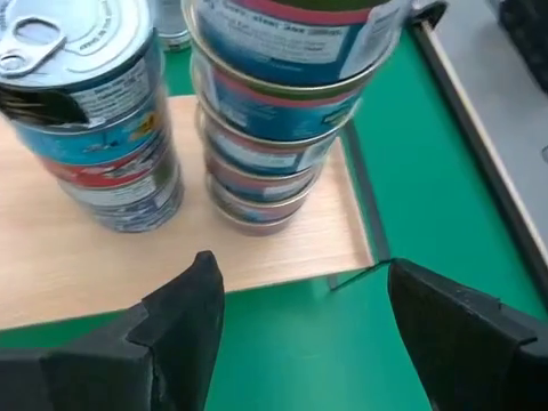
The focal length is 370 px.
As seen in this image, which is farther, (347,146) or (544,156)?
(544,156)

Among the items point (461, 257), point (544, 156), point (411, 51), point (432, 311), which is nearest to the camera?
point (432, 311)

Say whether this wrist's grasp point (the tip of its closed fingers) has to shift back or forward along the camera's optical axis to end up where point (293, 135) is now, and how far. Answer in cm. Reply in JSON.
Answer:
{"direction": "forward", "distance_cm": 5.7}

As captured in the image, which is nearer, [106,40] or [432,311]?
[432,311]

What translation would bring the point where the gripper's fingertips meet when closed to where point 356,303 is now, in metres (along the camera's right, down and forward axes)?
(0.092, 0.104, 0.356)

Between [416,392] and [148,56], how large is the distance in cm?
45.0

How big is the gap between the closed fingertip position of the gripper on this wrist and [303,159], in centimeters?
9.6

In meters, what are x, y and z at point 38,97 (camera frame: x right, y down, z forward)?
(-0.092, -0.042, 0.145)

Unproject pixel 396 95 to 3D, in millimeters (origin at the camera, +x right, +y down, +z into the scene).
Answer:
(197, -176, 592)

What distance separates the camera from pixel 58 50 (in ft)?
0.491

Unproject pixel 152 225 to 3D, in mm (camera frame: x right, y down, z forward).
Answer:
(-101, 17, 308)

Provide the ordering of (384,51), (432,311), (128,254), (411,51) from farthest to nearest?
(411,51) → (128,254) → (384,51) → (432,311)

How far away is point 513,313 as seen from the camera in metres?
0.070

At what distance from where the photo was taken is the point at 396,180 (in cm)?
53.5

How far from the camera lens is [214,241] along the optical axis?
0.322 metres

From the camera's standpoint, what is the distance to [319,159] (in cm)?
21.0

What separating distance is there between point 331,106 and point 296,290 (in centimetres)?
34.7

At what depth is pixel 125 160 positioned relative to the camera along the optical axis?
20.6cm

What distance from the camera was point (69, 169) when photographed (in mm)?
201

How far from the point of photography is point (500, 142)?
1.710 m

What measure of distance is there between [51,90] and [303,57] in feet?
0.322

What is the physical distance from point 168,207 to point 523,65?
88.64 inches

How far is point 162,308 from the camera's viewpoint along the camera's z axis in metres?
0.072

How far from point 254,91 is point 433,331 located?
10.1 cm

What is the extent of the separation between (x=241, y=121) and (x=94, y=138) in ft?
0.238

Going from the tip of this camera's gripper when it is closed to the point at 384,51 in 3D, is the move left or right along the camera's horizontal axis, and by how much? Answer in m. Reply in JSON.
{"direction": "right", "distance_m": 0.029}

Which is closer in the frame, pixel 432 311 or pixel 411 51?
pixel 432 311
